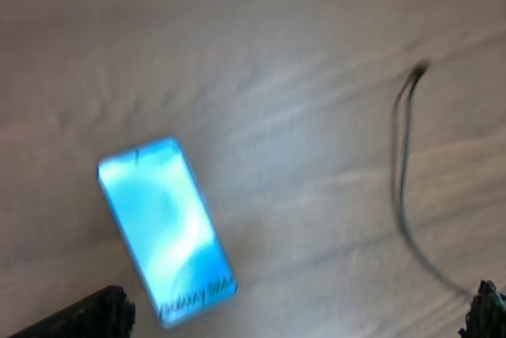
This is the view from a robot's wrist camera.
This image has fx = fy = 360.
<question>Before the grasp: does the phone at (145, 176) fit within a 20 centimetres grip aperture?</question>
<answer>Yep.</answer>
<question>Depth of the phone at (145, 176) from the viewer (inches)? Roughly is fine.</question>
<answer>About 12 inches.</answer>
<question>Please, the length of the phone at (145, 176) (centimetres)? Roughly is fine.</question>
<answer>My estimate is 16 centimetres.</answer>
